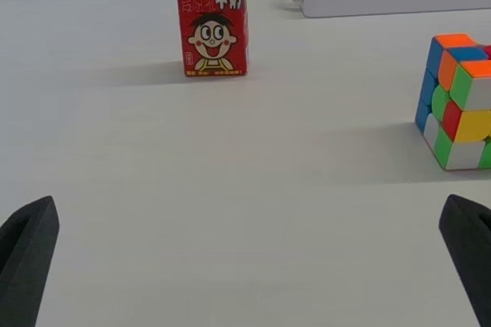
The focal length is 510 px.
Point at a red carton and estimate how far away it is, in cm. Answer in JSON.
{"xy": [211, 11], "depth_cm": 36.0}
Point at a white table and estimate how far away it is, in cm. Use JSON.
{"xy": [194, 323], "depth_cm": 21.6}
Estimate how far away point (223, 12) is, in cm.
36.0
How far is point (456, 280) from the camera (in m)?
0.225
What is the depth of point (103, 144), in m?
0.327
